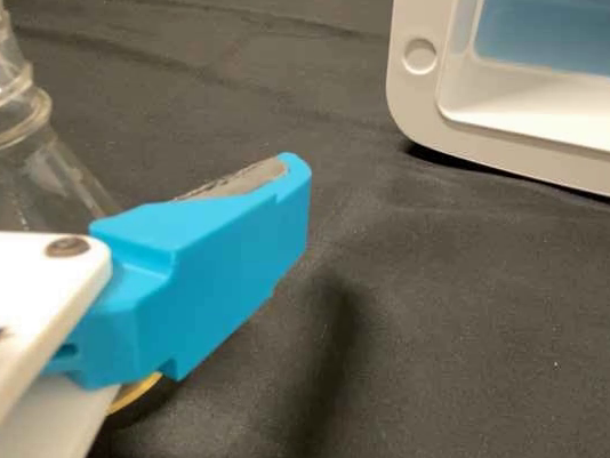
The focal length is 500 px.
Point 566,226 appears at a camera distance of 25 cm.
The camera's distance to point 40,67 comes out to 40 cm.
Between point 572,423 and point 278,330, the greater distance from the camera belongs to point 278,330.
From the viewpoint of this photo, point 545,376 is 19 cm away.
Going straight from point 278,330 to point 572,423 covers 11 cm.
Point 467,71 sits 31 cm from the camera.
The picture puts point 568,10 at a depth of 38 cm.
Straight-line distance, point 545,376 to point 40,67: 41 cm.
